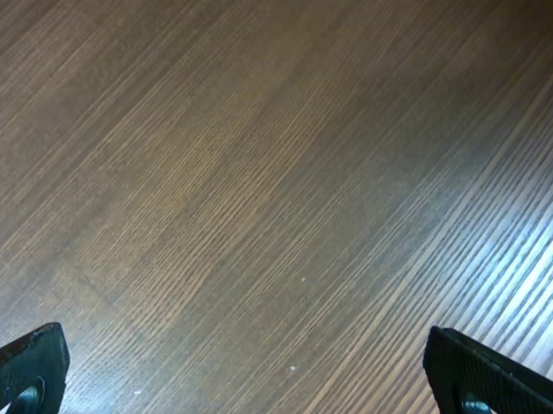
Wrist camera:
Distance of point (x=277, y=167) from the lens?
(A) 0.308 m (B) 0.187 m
A
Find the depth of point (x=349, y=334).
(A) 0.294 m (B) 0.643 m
A
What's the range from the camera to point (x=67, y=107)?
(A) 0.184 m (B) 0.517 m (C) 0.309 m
C
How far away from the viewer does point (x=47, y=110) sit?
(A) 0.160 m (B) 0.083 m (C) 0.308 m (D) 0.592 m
C
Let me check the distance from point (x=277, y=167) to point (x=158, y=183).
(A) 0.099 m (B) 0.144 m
A
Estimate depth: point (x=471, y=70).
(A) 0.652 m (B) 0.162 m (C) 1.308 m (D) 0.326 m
D
